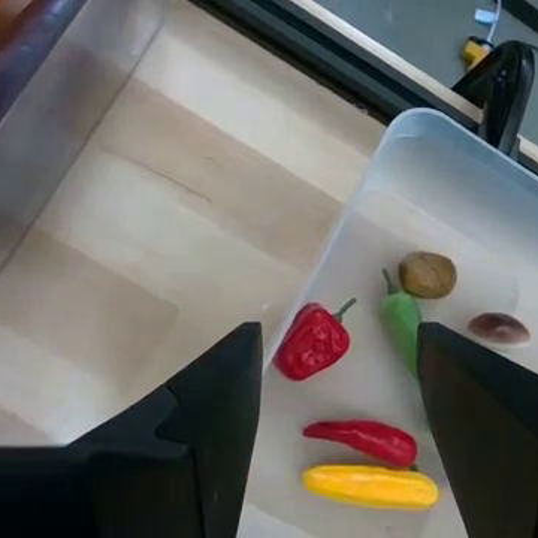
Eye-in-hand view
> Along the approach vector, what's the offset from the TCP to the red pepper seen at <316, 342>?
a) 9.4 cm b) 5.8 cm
a) 9.4 cm
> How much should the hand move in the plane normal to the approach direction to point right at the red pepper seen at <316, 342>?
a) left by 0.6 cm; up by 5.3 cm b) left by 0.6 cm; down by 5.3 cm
b) left by 0.6 cm; down by 5.3 cm
